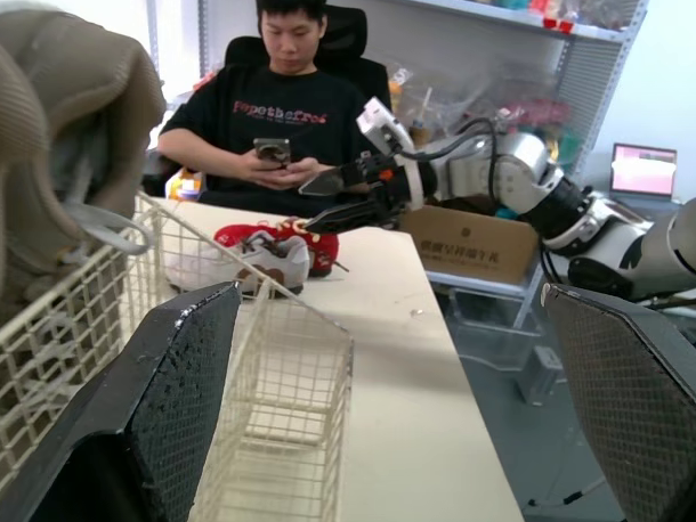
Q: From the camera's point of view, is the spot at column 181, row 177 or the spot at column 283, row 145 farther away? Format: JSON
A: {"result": "spot at column 181, row 177"}
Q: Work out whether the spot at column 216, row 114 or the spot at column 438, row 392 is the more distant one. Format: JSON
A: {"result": "spot at column 216, row 114"}
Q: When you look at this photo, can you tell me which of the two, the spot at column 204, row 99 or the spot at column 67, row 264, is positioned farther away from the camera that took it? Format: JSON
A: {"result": "spot at column 204, row 99"}
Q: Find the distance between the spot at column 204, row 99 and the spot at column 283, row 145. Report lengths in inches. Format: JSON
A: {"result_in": 13.9}
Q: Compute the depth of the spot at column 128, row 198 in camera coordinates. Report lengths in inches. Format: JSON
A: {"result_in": 8.6}
